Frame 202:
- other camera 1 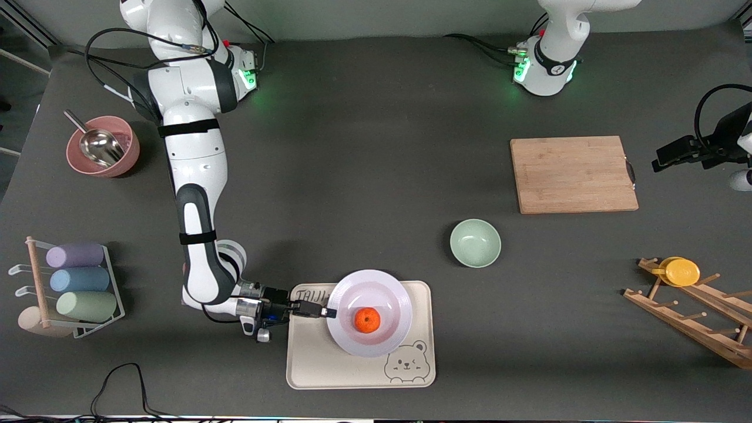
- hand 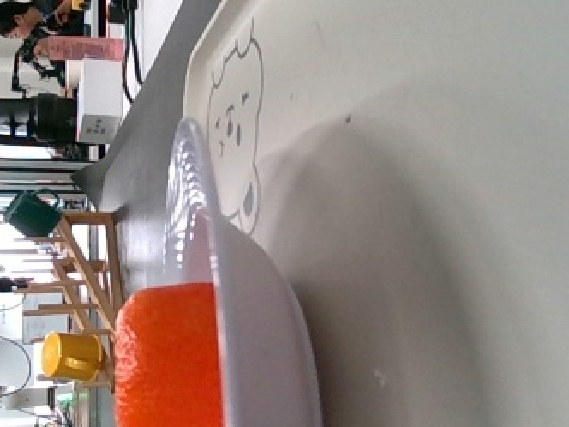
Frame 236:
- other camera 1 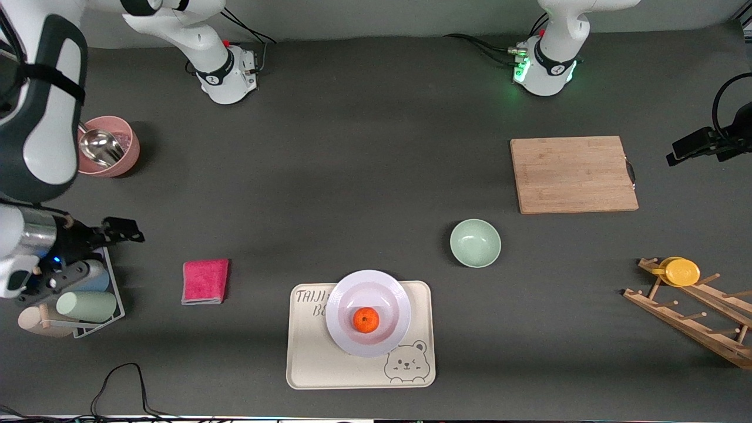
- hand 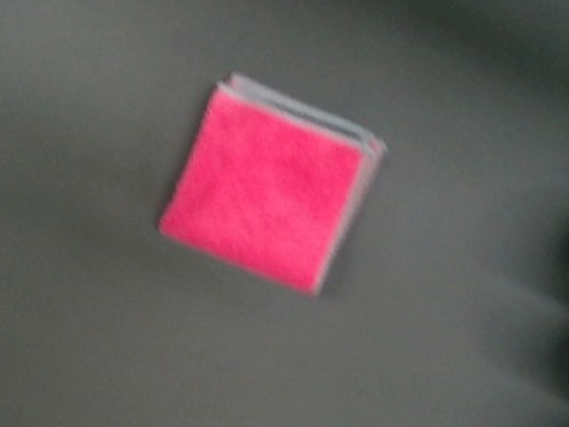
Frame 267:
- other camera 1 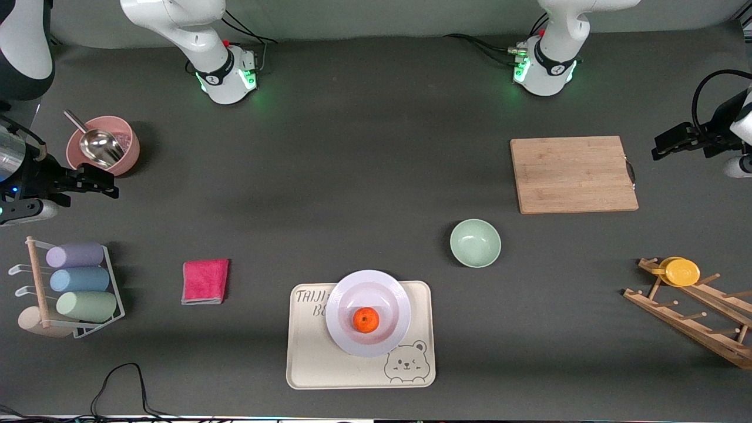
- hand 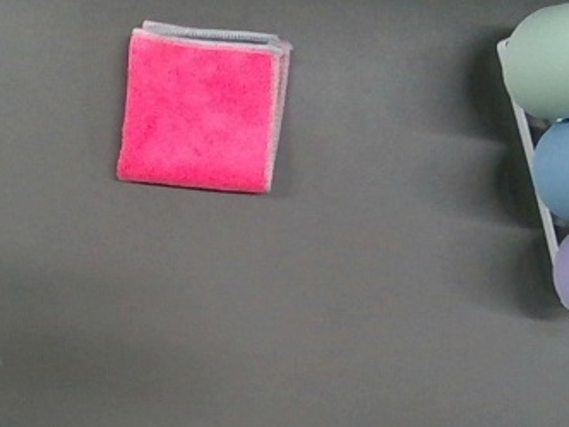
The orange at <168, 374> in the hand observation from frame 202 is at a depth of 0.195 m.
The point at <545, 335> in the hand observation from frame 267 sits 0.571 m from the camera.
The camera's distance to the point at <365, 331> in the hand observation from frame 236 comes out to 0.496 m.
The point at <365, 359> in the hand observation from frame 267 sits 0.562 m from the camera.
